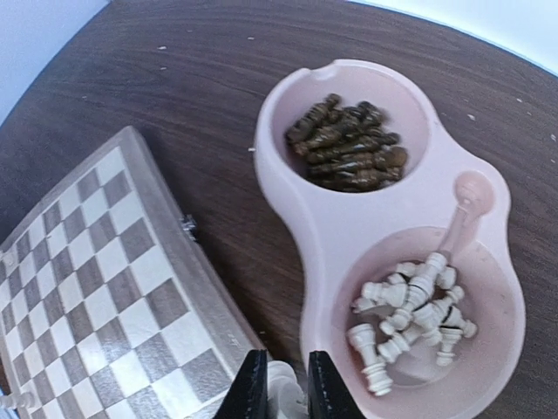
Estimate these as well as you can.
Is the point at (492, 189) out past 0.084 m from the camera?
yep
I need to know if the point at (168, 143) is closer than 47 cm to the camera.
yep
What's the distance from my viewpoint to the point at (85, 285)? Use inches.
~8.4 in
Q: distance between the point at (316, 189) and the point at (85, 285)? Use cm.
~21.2 cm
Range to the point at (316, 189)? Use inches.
~7.4 in
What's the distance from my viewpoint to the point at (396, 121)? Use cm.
~23.9 cm
